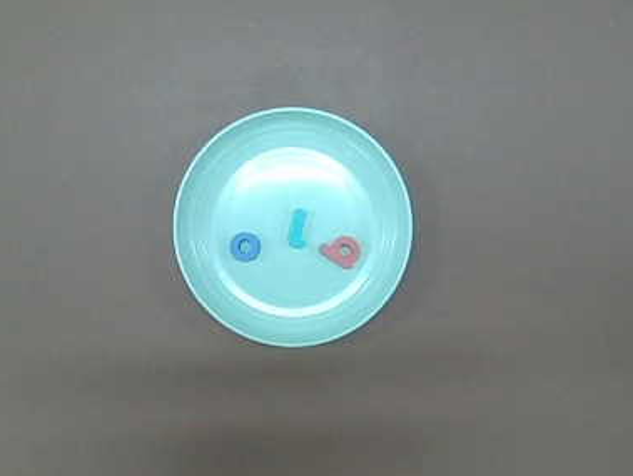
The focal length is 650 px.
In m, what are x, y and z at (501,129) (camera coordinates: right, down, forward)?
(0.159, -0.092, 0.569)

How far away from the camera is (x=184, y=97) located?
55.7cm

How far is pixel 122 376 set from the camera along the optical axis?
0.560 metres

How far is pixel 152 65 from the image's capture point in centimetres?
55.5

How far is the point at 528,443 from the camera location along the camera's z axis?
0.577 metres

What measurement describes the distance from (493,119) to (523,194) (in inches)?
2.74

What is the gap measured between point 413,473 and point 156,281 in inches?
11.31

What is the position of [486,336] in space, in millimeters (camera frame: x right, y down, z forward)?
(150, 88, 573)

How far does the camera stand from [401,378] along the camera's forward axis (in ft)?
1.873

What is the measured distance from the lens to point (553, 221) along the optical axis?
57.3cm

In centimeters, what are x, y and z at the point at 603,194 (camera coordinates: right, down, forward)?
(24.9, -3.7, 57.4)

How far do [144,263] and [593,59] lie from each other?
1.388ft

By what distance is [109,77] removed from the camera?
55.3 cm

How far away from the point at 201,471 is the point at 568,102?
456 mm

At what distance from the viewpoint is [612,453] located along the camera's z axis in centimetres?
58.1

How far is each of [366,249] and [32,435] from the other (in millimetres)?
341

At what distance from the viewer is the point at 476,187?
0.569m

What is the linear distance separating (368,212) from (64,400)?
315mm
